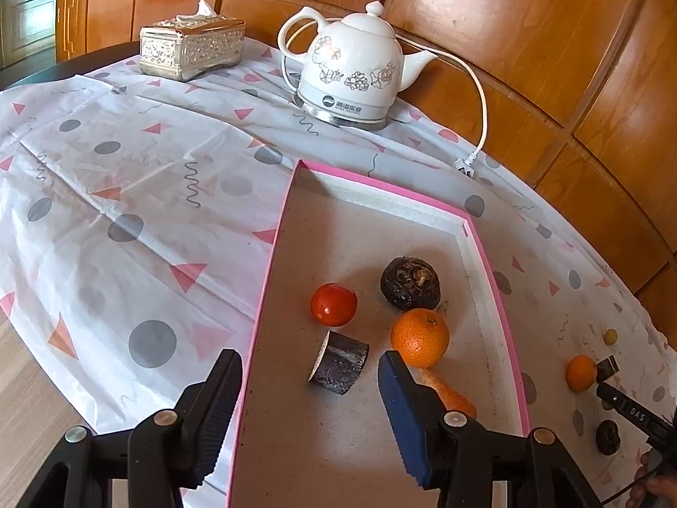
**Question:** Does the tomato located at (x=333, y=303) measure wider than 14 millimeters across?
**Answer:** Yes.

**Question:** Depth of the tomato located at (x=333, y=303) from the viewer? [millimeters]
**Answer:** From the lens, the tomato located at (x=333, y=303) is about 193 millimeters away.

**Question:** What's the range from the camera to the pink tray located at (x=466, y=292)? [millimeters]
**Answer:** The pink tray located at (x=466, y=292) is at a depth of 265 millimeters.

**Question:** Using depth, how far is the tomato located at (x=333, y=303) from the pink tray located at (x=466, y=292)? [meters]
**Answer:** Measured in 3D, the distance from the tomato located at (x=333, y=303) to the pink tray located at (x=466, y=292) is 0.148 meters.

